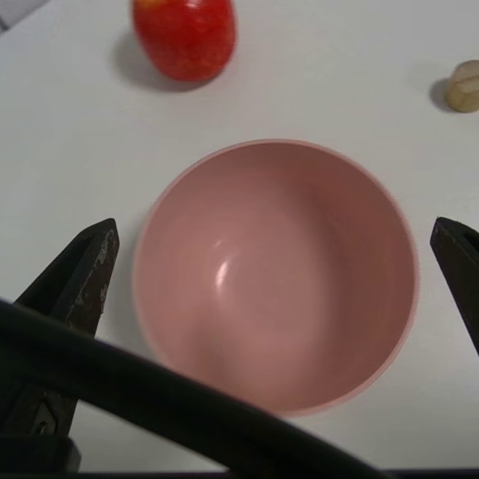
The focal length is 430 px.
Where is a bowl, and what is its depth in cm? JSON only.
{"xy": [276, 258], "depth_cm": 28.9}
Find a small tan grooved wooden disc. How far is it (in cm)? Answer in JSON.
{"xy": [474, 80], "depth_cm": 30.2}
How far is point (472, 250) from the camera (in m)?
0.10
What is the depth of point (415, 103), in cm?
32.6
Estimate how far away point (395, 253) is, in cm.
23.1
